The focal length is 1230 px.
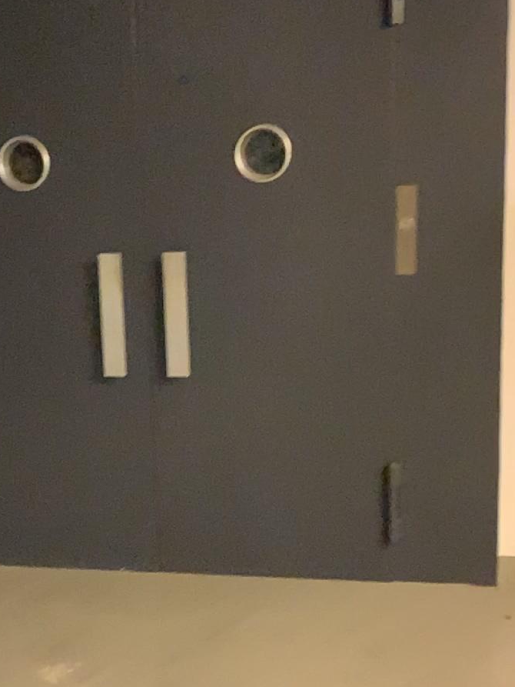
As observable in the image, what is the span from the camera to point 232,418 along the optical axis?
176 inches

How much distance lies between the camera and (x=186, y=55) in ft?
14.1

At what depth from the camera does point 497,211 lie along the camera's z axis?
420 centimetres

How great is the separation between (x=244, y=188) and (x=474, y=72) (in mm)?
855

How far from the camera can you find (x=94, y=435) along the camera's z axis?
15.0 ft

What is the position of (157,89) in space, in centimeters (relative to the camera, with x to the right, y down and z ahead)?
(-35, -88, 433)

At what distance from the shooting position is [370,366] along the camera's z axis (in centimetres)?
436

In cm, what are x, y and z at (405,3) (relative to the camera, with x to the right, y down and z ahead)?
(48, -111, 413)

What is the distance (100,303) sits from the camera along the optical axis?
4460 millimetres

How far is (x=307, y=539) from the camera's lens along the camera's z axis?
451 centimetres

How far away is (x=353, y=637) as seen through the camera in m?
3.98

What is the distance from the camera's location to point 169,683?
11.9 ft

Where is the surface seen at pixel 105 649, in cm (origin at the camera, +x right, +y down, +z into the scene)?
(-49, 99, 390)
